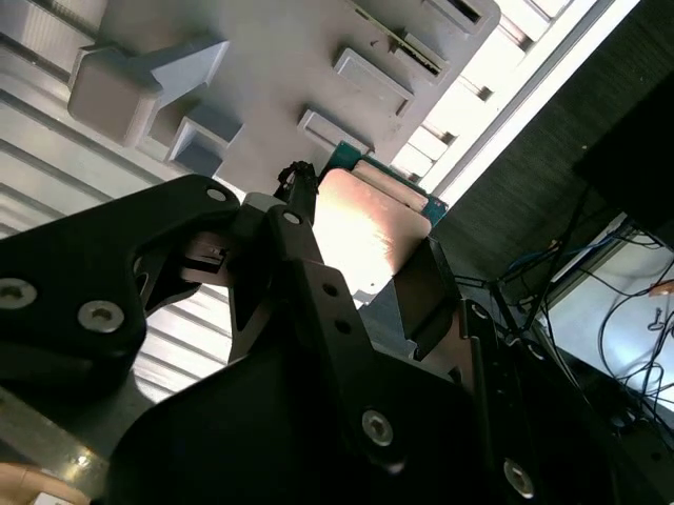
At what distance from the camera does the point at (647, 67) appear? No need to be exact. about 104 cm
Looking at this photo, what's the depth of the point at (405, 142)? No need to be exact. about 31 cm
I'd like the distance from the camera to the point at (618, 381). No need to be exact. about 148 cm
I wonder if the point at (26, 199) is further away from the camera than the point at (510, 319). nope
Please compute the straight-line distance between the point at (26, 199) and the point at (650, 467). No need to be exact. about 207 cm
The point at (650, 467): more than 70 cm from the lens or not? yep
What's the distance to the point at (571, 110) from the camera position? No need to be exact. about 110 cm
